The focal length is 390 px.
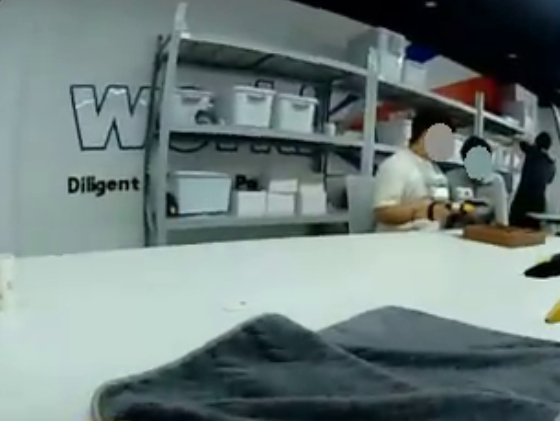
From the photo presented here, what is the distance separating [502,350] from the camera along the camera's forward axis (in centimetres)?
39.4

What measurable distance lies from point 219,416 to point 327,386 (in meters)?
0.111

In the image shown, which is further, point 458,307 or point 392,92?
point 392,92

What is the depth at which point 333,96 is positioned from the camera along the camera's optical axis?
3446 millimetres

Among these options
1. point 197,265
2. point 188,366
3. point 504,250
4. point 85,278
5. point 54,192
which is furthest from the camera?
point 54,192

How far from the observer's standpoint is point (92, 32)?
2382 millimetres

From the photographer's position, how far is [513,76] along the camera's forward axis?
456.3 centimetres

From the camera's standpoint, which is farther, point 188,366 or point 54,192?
point 54,192

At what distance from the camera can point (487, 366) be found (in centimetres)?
36.8

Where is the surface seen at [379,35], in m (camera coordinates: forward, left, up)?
(2.937, -0.755, 1.473)

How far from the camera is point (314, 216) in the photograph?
9.246 feet

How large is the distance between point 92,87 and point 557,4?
399.0 centimetres

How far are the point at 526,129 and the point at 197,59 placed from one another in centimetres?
426.6

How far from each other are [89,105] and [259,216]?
1.484 metres

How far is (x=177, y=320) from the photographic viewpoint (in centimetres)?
54.0

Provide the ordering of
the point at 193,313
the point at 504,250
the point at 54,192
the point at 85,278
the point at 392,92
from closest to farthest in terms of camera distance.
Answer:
the point at 193,313 < the point at 85,278 < the point at 504,250 < the point at 54,192 < the point at 392,92

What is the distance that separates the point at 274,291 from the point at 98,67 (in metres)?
2.492

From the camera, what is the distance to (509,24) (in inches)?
127.10

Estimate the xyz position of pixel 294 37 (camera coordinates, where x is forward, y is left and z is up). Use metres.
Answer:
(3.222, -0.074, 1.533)

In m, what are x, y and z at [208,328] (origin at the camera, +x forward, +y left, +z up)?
(0.515, 0.103, -0.158)

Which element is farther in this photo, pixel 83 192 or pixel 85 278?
pixel 83 192

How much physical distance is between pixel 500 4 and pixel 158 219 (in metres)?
3.437

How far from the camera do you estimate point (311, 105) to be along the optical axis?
2.613m
